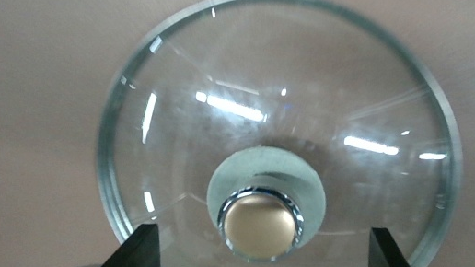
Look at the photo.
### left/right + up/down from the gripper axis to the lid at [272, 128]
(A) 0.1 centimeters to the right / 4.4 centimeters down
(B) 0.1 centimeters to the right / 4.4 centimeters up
(B)

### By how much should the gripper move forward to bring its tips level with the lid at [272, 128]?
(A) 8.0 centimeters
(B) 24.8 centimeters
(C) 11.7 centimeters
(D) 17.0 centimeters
(A)

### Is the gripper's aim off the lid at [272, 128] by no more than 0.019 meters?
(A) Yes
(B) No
(B)

